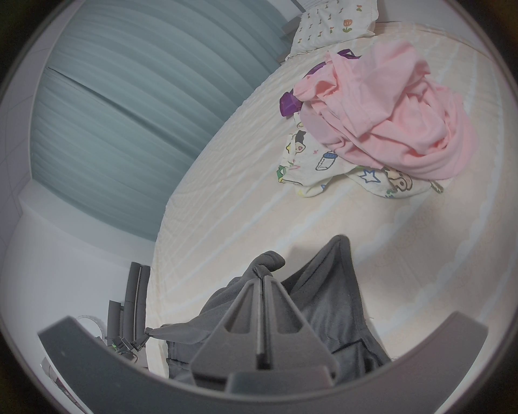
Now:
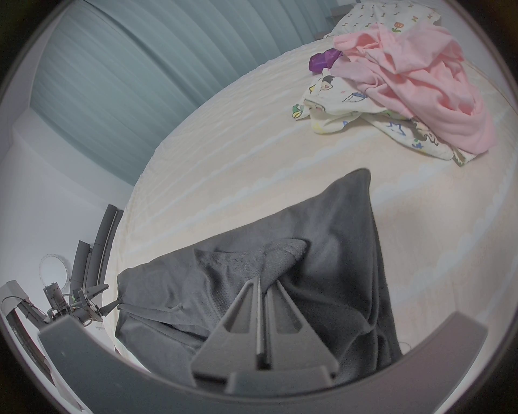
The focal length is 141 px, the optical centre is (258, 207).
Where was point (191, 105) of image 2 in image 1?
[187, 158]
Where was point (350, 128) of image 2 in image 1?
[329, 186]
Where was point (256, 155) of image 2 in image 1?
[258, 224]
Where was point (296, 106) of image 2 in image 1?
[279, 170]
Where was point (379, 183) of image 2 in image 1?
[359, 242]
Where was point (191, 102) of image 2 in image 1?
[186, 155]
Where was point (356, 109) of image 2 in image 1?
[329, 176]
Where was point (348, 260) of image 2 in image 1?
[336, 314]
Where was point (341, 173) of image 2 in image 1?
[327, 238]
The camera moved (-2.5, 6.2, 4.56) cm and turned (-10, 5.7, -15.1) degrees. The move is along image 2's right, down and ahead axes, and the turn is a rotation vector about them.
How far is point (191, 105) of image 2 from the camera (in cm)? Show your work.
Same point in image 1: (187, 158)
Lens distortion: too large to triangulate
Depth ~ 109.1 cm
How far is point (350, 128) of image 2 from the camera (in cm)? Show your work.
Same point in image 1: (329, 186)
Lens distortion: too large to triangulate
Depth ~ 14.3 cm
